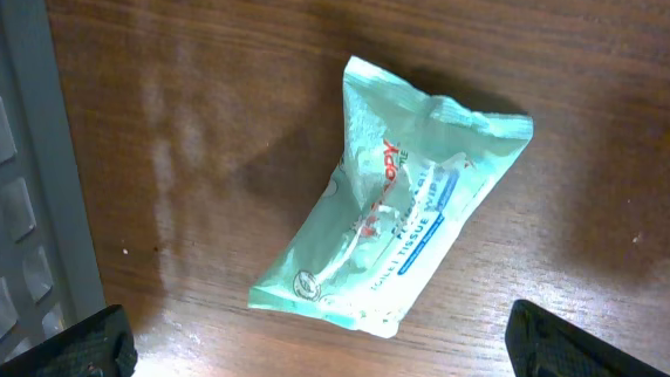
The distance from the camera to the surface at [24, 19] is 6.4 in.
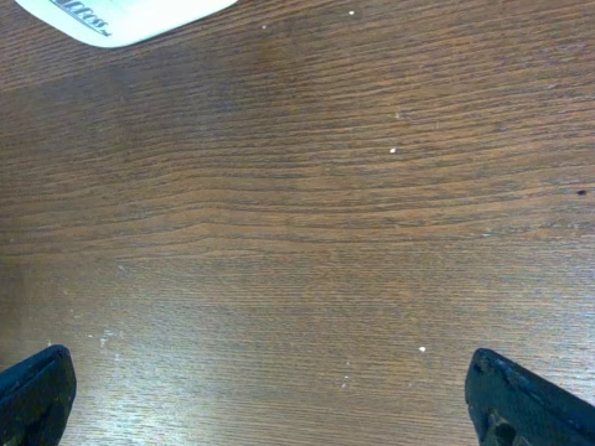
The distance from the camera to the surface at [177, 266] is 8.3 in.
